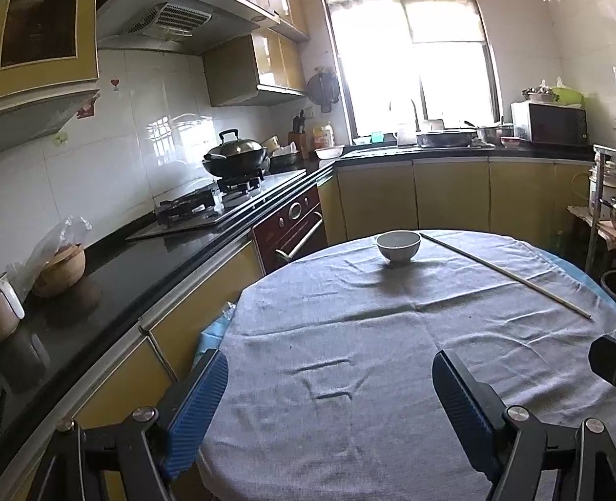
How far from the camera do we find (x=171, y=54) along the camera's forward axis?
1143mm

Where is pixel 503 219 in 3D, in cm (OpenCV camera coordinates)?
(107.7, -19.5, 141.0)

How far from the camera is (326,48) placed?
71.97 inches

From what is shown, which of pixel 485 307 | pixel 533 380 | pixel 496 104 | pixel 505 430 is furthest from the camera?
pixel 496 104

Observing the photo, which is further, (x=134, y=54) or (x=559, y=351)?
(x=134, y=54)

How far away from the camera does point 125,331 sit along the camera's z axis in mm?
415

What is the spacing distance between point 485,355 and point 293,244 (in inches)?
29.83

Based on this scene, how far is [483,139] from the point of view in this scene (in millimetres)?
1553

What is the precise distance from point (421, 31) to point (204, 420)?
7.844ft

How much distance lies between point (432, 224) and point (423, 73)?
1.167m

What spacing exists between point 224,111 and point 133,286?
144.4cm

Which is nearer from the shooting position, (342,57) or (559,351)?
(559,351)

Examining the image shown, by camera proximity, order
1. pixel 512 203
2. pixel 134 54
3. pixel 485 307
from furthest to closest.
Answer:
pixel 512 203 → pixel 134 54 → pixel 485 307

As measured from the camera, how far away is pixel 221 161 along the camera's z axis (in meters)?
1.165

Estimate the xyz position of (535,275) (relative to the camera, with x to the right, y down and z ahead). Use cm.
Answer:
(50.9, 4.7, 53.0)

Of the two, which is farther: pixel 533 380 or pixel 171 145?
pixel 171 145

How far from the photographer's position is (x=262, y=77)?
139.4 cm

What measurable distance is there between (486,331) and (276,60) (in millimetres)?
1771

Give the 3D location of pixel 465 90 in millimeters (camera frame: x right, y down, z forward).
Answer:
(1104, -1184, 1725)

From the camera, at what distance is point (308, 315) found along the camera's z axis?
0.604 meters

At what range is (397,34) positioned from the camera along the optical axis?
168.2cm

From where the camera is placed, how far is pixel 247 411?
0.394 metres

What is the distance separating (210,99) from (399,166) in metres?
1.113
